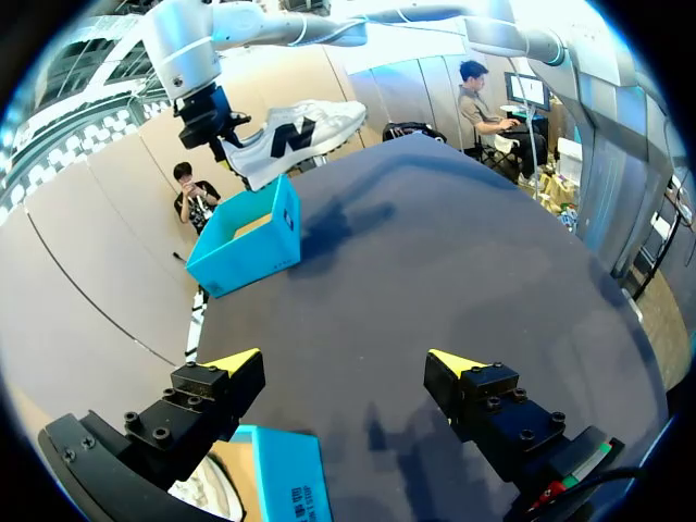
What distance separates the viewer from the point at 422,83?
1.602 metres

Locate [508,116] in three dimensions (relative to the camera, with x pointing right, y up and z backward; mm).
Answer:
(1798, 1657, -1653)

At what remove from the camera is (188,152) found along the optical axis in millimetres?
1895

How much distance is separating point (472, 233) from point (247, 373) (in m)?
0.496

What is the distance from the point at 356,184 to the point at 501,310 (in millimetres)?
628

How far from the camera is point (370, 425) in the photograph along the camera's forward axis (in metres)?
0.273

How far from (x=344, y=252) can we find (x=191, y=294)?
205.6cm

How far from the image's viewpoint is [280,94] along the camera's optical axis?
177.9 cm

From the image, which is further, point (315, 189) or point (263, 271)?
point (315, 189)

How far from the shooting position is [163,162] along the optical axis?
5.614 ft

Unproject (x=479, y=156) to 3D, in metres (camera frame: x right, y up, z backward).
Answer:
(1.431, 1.188, -1.966)

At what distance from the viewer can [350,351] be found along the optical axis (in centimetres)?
36.9

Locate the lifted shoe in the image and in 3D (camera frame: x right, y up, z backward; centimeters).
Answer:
(299,135), at (-8.5, 24.1, -36.8)

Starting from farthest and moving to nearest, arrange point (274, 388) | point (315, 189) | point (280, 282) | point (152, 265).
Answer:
point (152, 265) → point (315, 189) → point (280, 282) → point (274, 388)

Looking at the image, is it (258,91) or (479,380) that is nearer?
(479,380)

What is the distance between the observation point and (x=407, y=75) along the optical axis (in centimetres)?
156.2

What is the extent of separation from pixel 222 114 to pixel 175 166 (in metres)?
2.106

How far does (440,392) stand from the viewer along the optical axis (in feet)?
0.287
